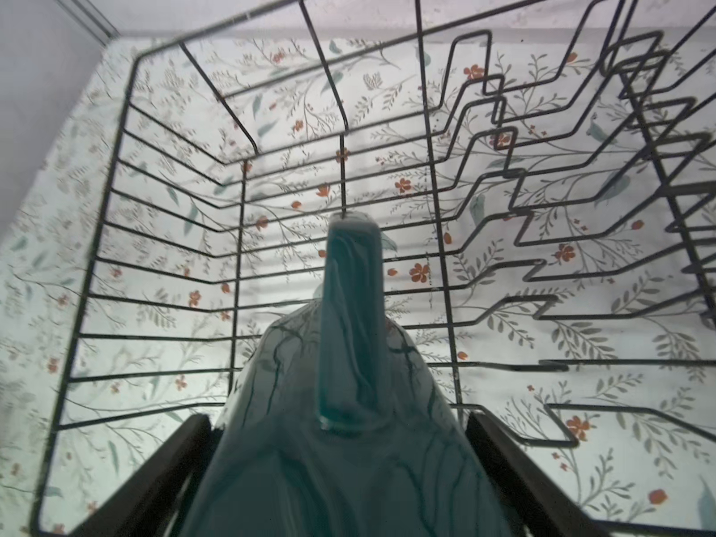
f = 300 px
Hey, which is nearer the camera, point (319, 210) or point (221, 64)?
That would be point (319, 210).
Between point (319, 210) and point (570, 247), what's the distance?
~8.4 inches
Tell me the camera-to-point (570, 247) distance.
About 9.4 inches from the camera.
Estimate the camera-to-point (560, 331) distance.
Depth: 8.9 inches.
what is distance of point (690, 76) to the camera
Maybe 9.8 inches.
